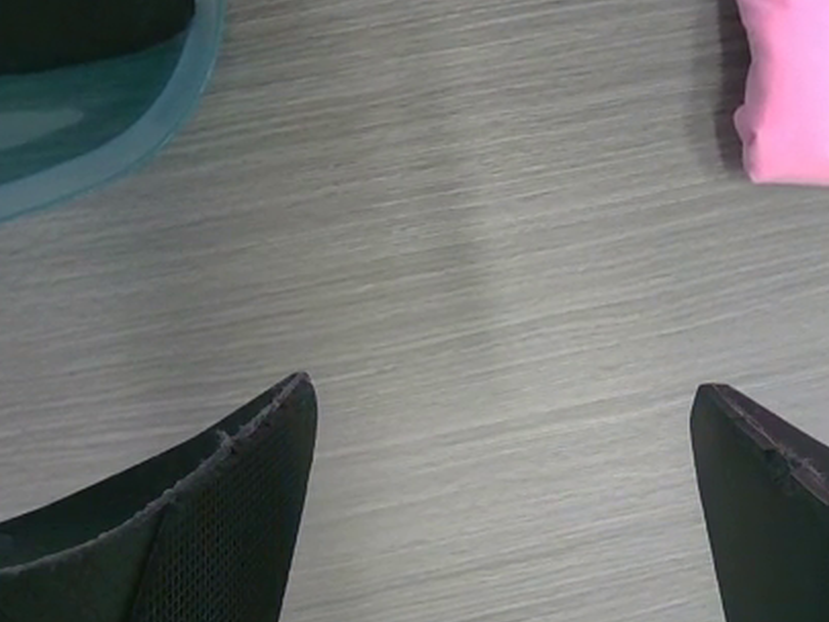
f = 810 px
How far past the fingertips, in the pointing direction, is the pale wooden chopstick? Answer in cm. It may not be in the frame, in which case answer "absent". absent
